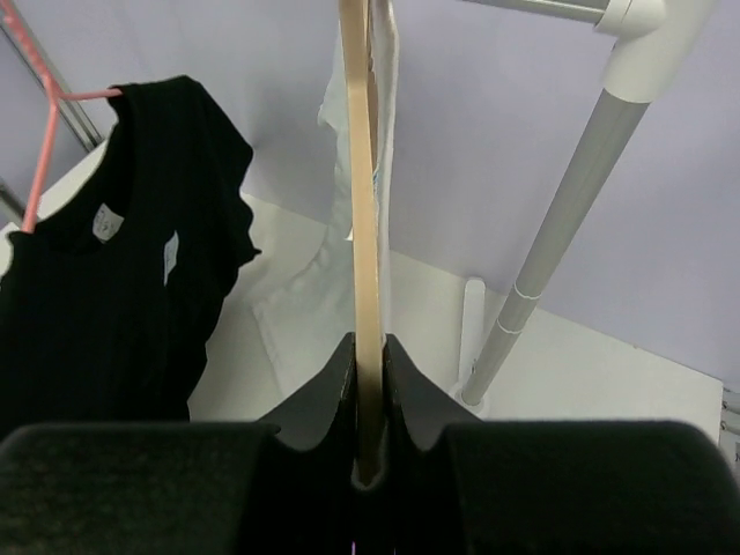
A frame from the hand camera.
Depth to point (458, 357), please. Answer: 628mm
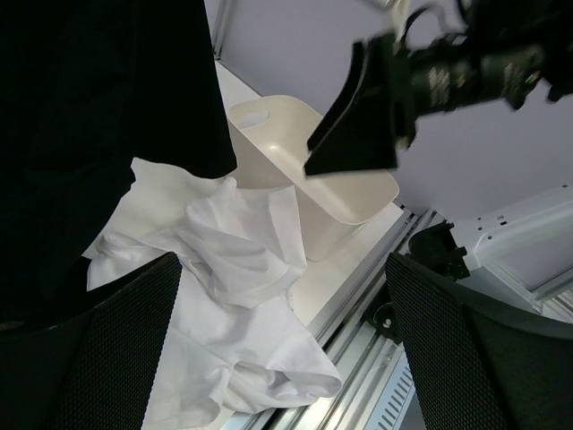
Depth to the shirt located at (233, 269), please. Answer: 418mm
